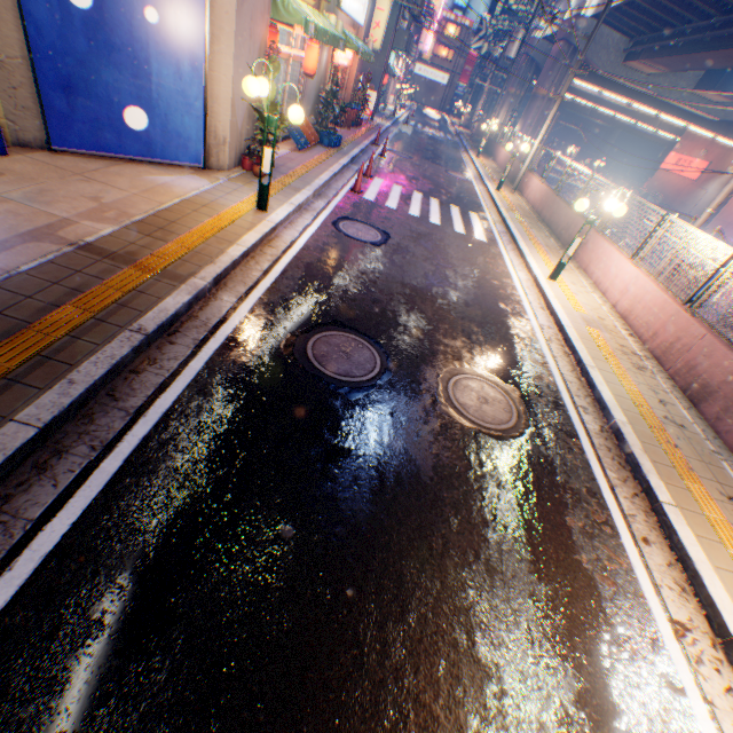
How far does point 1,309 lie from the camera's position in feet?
12.0

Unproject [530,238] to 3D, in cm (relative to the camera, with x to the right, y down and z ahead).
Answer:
(565, -439, 1261)

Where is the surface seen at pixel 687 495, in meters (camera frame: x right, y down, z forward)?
(4.05, 1.63, 4.62)

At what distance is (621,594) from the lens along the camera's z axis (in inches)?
139

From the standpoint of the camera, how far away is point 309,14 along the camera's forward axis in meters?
10.0

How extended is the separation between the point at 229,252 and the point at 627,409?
679cm

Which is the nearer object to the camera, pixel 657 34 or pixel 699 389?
pixel 699 389

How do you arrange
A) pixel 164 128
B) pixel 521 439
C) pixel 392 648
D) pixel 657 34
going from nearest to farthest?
1. pixel 392 648
2. pixel 521 439
3. pixel 164 128
4. pixel 657 34

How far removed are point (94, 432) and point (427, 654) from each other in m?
3.27

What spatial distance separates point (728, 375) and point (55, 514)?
8928mm

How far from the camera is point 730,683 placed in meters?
3.17

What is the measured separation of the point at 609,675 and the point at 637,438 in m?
3.35

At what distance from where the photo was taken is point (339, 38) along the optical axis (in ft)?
37.6

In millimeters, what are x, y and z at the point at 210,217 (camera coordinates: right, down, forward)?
(-2826, -2702, 6625)

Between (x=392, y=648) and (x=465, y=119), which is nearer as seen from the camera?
(x=392, y=648)

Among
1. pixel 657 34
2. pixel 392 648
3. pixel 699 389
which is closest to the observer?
pixel 392 648

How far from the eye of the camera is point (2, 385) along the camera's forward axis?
3.08 m

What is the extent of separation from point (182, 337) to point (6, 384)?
1.63 metres

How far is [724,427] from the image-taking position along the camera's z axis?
5.83 meters

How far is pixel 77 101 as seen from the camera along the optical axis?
20.9 feet

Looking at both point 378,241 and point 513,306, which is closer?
point 513,306

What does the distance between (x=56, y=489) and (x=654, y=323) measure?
10.1 metres

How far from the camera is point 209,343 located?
177 inches
